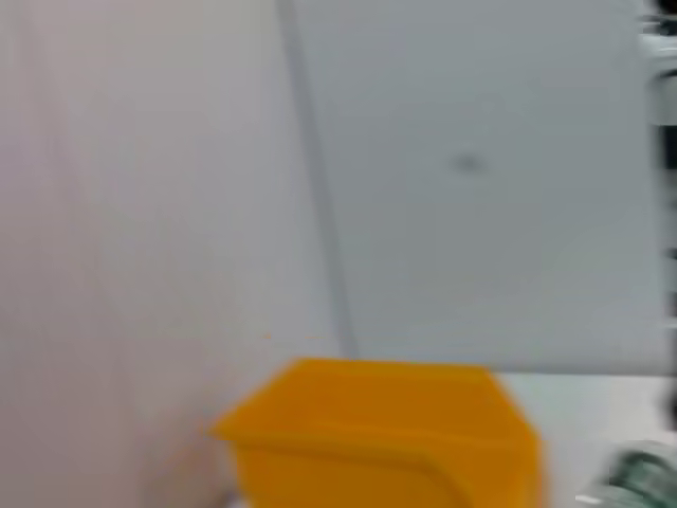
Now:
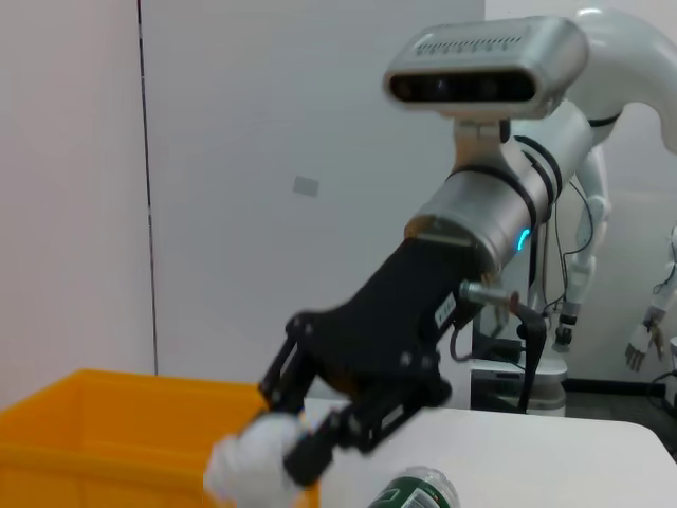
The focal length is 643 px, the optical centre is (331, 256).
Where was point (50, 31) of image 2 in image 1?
[208, 48]
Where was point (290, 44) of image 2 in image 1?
[426, 21]
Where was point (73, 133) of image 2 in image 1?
[236, 140]
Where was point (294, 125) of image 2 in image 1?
[437, 101]
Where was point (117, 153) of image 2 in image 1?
[274, 152]
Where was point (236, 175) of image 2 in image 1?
[383, 157]
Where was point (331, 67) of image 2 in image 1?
[470, 37]
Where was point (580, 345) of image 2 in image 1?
out of view
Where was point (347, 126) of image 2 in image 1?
[491, 95]
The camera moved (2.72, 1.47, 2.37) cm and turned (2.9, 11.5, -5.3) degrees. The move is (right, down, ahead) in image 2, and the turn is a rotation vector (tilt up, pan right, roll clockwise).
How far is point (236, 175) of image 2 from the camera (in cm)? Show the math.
Match in image 1: (383, 157)
Lens distortion: small
Without the rotation = (383, 157) rotated by (-2.9, -11.5, 5.3) degrees = (261, 189)
Parallax in x = 261 - 236 = 25 px
Pixels from centre = 261 - 331 = -70 px
Depth = (focal length * move right - pixels from centre * move ahead) / parallax = (643 * 2.72 - (-70) * 2.37) / 25 = (1748.96 - (-165.9)) / 25 = 1914.86 / 25 = 76.6 cm
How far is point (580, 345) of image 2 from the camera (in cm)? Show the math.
Match in image 1: out of view, so can't triangulate
Estimated depth: about 274.6 cm
